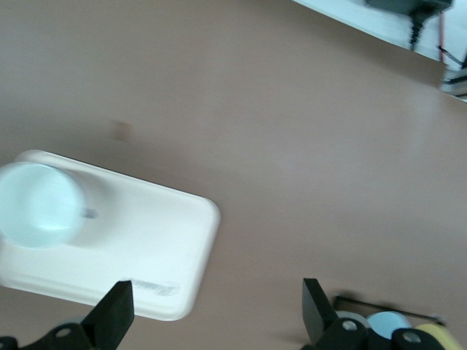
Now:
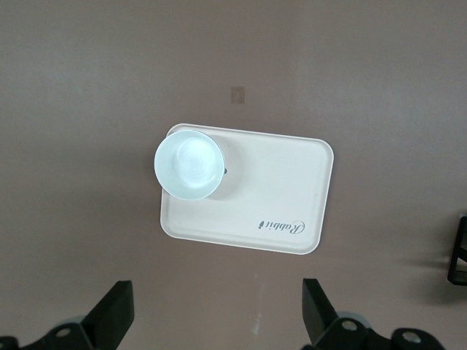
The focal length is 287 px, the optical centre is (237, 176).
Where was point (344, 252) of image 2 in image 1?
[216, 321]
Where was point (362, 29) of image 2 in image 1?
[265, 92]
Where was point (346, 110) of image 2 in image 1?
[238, 170]
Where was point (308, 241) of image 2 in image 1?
[178, 306]
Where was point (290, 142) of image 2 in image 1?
[173, 195]
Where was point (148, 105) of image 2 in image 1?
[3, 119]
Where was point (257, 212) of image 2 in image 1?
[122, 266]
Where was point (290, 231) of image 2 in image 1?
[158, 293]
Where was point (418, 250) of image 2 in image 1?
[291, 325]
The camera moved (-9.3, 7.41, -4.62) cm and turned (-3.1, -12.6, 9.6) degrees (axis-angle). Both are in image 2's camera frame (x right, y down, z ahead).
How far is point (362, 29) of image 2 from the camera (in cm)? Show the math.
Same point in image 1: (265, 92)
Lens distortion: small
With the camera's turn undone = (265, 92) rotated by (3.1, 12.6, -9.6) degrees = (315, 62)
Disparity in x = 315 - 362 = -47 px
Pixels from centre = 315 - 237 = 78 px
Depth = (focal length * move right - pixels from centre * move ahead) / disparity = (287 * (-9.3) - 78 * (-4.62)) / (-47) = (-2669.1 - (-360.36)) / (-47) = -2308.74 / (-47) = 49.1 cm
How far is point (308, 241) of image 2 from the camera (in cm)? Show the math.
Same point in image 1: (178, 306)
Lens distortion: small
With the camera's turn undone = (178, 306) rotated by (3.1, 12.6, -9.6) degrees = (263, 289)
Disparity in y = 289 - 241 = 48 px
Pixels from centre = 289 - 176 = 113 px
Depth = (focal length * move down - pixels from centre * move ahead) / disparity = (287 * 7.41 - 113 * (-4.62)) / 48 = (2126.67 - (-522.06)) / 48 = 2648.73 / 48 = 55.2 cm
